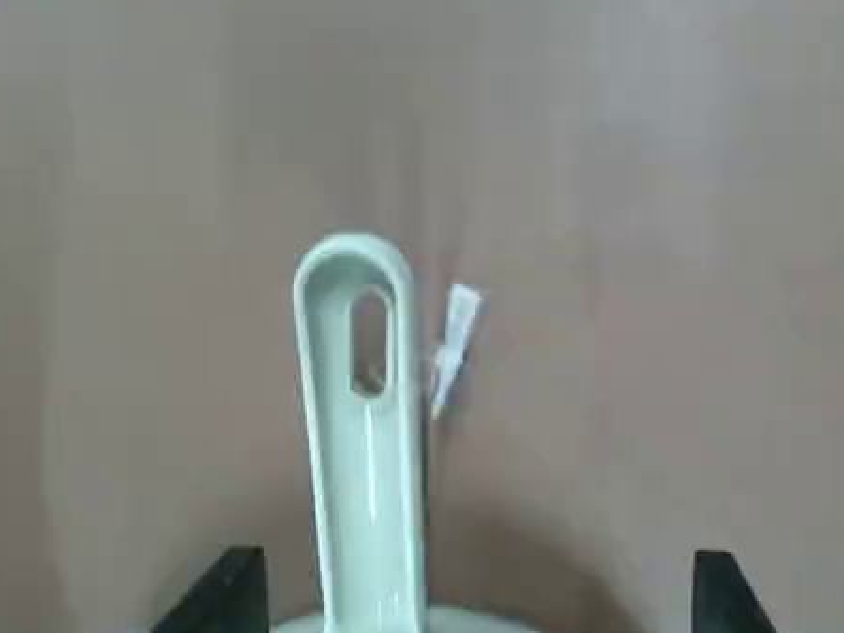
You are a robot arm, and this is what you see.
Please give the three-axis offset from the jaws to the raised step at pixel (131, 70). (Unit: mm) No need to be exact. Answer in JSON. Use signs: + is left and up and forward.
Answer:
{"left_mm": null, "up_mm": null, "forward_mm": null}
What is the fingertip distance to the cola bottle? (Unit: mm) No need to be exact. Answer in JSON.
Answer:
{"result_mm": null}
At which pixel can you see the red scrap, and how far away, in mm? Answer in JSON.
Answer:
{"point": null, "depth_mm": null}
How far forward of the tool tip is the small white scrap, along the tool axis? (Unit: mm) No need to be exact. Answer in JSON.
Answer:
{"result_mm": 131}
